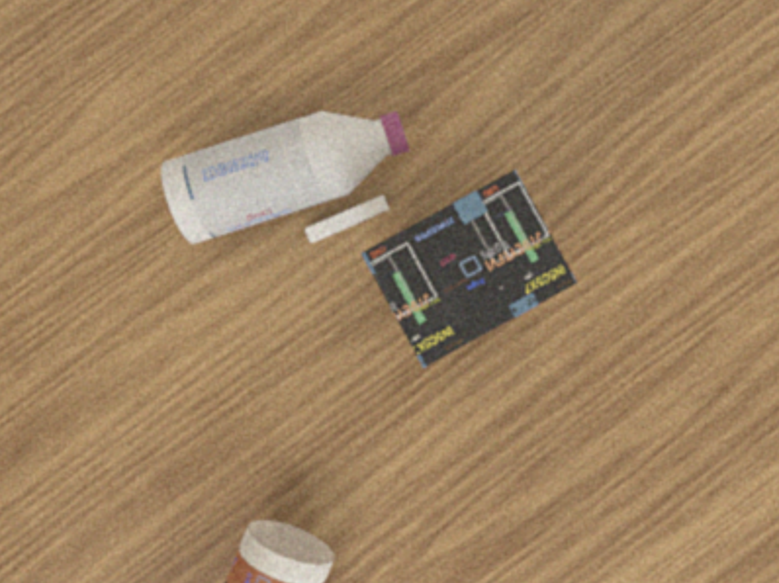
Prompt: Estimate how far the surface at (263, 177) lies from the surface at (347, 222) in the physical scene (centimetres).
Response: 7.7

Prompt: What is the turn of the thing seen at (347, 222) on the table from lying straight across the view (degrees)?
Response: 24

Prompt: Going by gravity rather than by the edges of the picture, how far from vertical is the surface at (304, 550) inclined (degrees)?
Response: 0

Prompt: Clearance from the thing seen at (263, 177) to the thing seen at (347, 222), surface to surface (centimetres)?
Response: 1.3

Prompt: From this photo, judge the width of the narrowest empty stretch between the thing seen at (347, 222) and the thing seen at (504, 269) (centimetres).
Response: 3.0

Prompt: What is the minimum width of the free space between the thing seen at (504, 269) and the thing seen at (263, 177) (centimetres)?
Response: 5.1

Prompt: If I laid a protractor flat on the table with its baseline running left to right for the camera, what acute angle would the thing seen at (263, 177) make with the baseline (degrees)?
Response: 18

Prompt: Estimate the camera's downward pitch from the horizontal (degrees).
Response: 87

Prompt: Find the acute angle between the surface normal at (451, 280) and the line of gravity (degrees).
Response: 0

